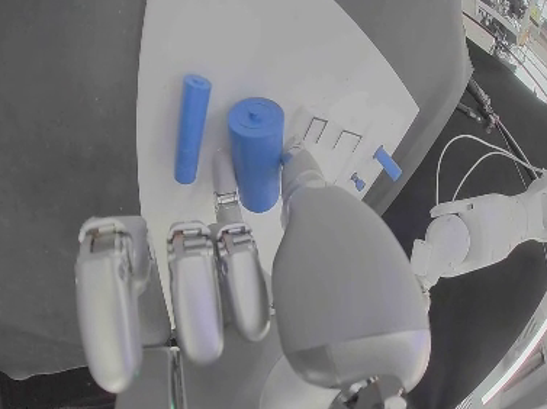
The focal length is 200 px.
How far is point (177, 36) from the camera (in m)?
0.072
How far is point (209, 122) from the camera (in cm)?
11.1
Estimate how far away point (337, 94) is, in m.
0.157
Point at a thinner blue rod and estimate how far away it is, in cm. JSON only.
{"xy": [193, 126], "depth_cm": 8.8}
